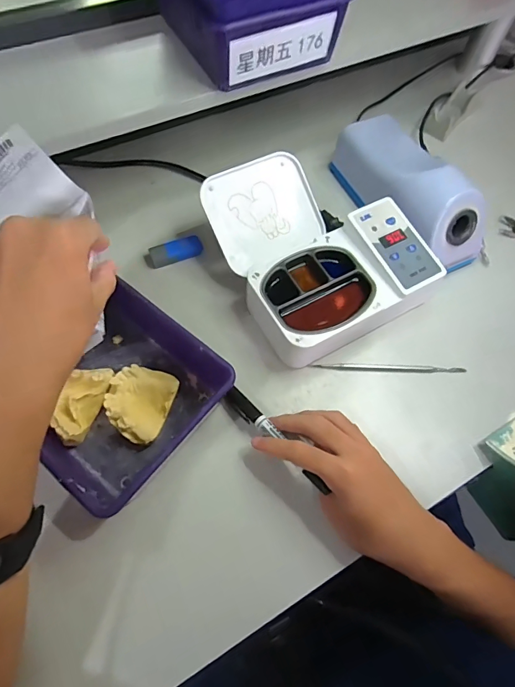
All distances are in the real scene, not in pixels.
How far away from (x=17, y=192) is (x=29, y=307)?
0.098 m

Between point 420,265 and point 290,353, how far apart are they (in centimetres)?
16.5

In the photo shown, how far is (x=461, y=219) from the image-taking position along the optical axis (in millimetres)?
442

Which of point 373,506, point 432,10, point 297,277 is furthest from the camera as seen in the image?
point 432,10

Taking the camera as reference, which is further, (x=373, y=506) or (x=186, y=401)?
(x=186, y=401)

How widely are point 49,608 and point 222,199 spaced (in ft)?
1.322

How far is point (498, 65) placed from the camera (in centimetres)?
77.8

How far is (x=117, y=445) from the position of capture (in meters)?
0.375

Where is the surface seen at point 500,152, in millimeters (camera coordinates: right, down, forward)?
(647, -508, 1061)

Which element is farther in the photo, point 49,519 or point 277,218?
point 277,218

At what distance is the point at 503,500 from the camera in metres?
0.405

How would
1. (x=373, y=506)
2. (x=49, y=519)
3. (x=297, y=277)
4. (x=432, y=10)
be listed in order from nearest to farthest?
(x=373, y=506) < (x=49, y=519) < (x=297, y=277) < (x=432, y=10)

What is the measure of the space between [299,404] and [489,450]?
18.8 centimetres

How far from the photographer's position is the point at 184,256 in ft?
1.545

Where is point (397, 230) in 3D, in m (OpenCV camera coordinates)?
(0.152, -0.122, 0.433)

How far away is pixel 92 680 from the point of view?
29.8 centimetres

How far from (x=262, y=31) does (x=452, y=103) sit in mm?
422

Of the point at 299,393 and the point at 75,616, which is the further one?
the point at 299,393

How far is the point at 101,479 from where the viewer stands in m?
0.361

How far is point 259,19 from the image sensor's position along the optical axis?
1.147 feet

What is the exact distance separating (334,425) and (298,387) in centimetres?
6.9

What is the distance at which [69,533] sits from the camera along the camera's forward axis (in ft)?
1.126

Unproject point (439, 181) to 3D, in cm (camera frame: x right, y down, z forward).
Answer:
(19.9, -17.6, 43.4)
